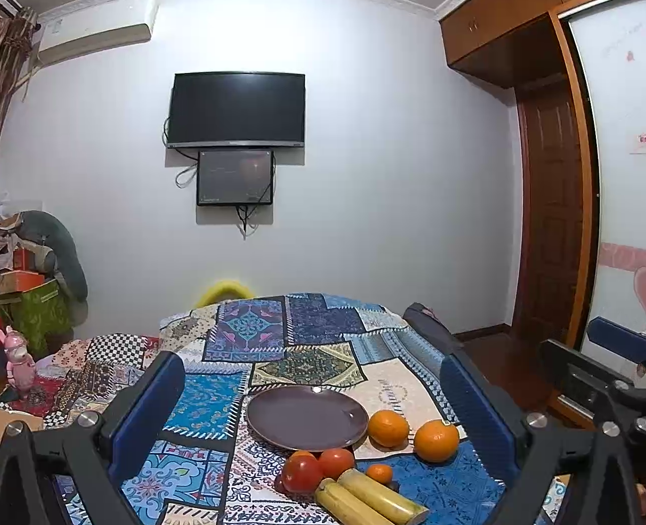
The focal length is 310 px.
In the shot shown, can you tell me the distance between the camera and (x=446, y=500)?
270mm

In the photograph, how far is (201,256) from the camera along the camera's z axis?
5.105 feet

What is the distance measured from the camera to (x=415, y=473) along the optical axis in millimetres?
326

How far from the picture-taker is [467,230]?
78.08 inches

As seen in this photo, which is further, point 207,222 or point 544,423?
point 207,222

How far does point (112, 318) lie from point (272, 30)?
1943 mm

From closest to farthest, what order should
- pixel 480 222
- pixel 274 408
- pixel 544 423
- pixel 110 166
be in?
1. pixel 544 423
2. pixel 274 408
3. pixel 110 166
4. pixel 480 222

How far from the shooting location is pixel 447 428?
14.25 inches

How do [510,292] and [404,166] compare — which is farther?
[510,292]

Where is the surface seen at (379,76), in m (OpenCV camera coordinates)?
(0.362, -1.167, 1.656)

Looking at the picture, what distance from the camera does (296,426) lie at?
430mm

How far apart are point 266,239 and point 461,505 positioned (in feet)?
4.97

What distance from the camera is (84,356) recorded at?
808 mm

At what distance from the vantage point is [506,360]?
5.790 ft

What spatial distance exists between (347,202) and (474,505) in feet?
5.26

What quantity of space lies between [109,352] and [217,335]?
49.3 centimetres

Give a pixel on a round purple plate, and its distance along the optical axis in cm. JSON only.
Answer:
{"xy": [307, 416], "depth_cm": 46.0}

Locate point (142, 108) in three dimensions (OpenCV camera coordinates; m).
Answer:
(-0.994, -0.859, 1.339)
